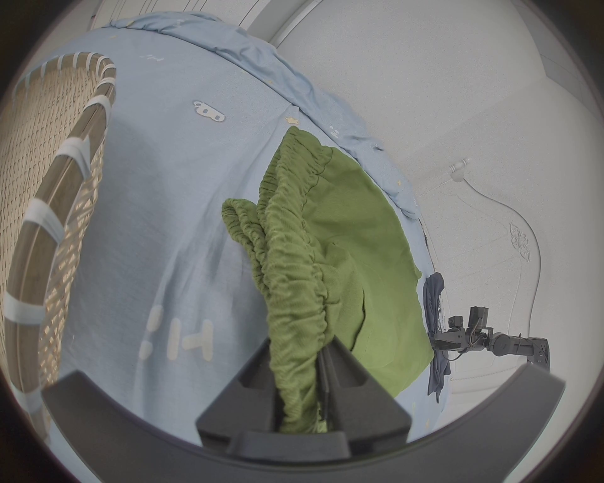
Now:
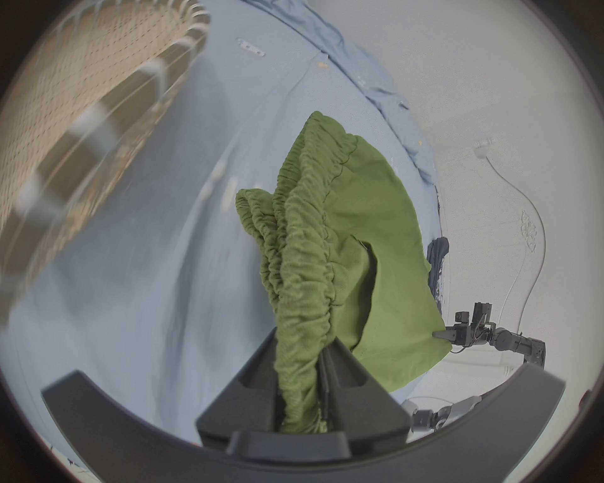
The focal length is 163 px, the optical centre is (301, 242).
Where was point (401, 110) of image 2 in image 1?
[377, 152]
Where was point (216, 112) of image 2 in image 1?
[151, 220]
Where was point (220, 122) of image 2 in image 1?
[156, 236]
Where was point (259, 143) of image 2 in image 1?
[208, 257]
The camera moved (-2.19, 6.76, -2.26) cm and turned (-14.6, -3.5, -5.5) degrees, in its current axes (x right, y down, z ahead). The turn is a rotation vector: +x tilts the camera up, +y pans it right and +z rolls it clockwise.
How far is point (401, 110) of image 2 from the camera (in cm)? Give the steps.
Match in image 1: (377, 152)
Lens distortion: too large to triangulate
Depth by eye ≈ 45.3 cm
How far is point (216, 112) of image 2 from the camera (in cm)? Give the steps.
Match in image 1: (151, 220)
Lens distortion: too large to triangulate
Depth by eye ≈ 11.0 cm
